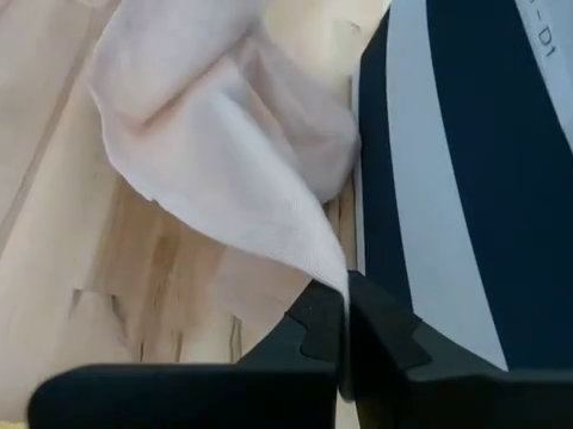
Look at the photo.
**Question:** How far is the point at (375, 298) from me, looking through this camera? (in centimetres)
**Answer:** approximately 8.3 cm

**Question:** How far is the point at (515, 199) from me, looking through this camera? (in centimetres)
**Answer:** approximately 16.7 cm

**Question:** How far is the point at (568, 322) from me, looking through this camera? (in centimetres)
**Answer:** approximately 13.8 cm

